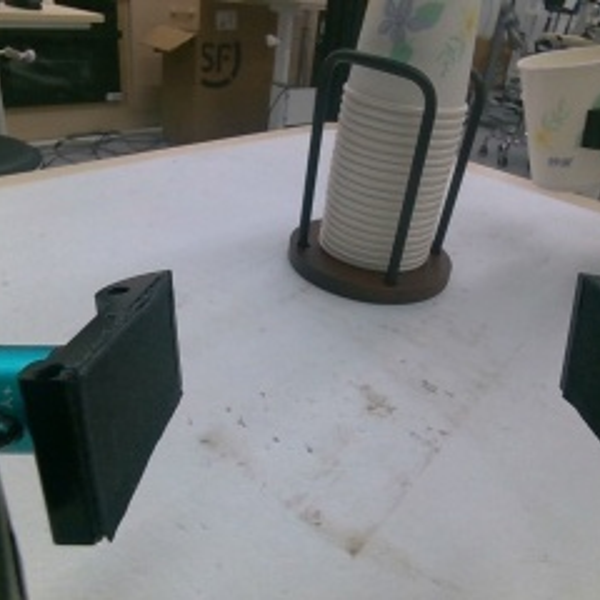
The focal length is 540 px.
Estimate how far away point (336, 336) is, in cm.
28.8
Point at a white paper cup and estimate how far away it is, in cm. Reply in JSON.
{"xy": [586, 78], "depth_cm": 32.0}
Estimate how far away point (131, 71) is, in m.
2.751
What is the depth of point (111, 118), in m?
2.788
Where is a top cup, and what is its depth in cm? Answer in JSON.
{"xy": [421, 31], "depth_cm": 27.1}
